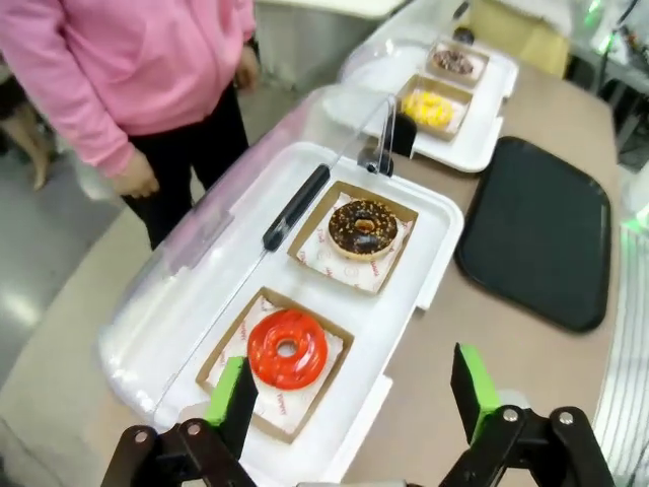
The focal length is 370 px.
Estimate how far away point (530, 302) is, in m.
0.460
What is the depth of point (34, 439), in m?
1.036
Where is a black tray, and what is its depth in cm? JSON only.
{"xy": [534, 242], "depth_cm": 51.1}
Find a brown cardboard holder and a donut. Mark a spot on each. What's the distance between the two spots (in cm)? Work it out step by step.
Brown cardboard holder: pixel (276, 298), depth ~ 44.7 cm
Donut: pixel (287, 327), depth ~ 41.3 cm
Difference across the image ~ 3.3 cm
Depth difference = 44.7 - 41.3 = 3.4 cm
Total distance = sqrt(difference across the image**2 + depth difference**2) = sqrt(3.3**2 + 3.4**2) = 4.7 cm
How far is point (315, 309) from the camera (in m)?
0.458
